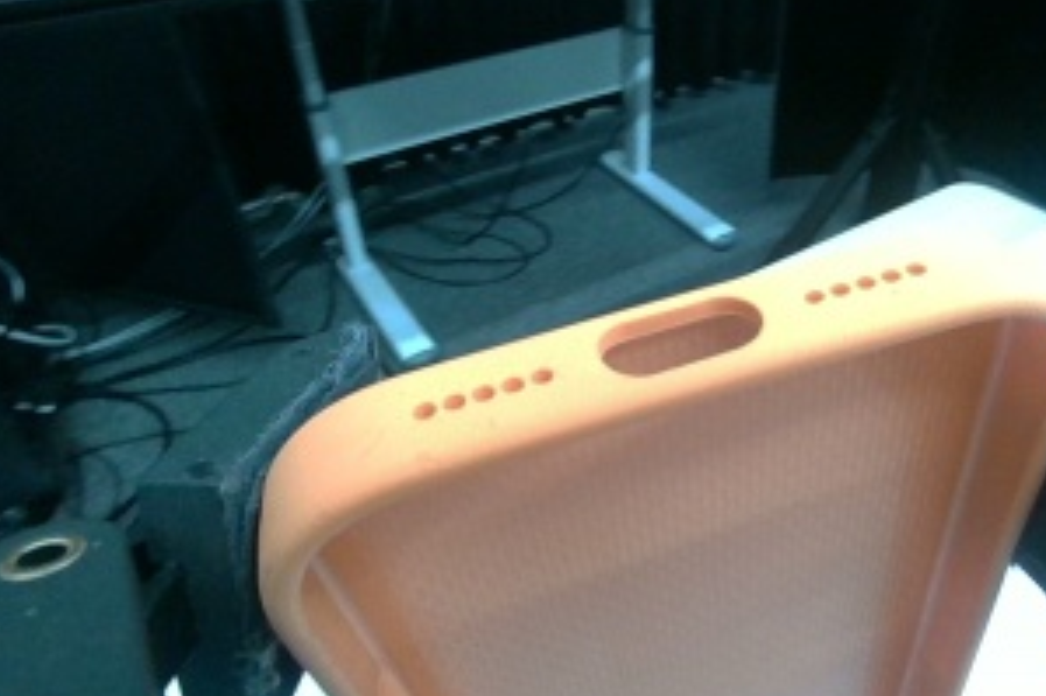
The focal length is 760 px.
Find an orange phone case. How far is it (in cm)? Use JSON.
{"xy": [687, 494], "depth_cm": 7.7}
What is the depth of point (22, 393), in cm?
115.3
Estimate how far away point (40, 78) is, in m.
1.106
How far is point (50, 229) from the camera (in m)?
1.304
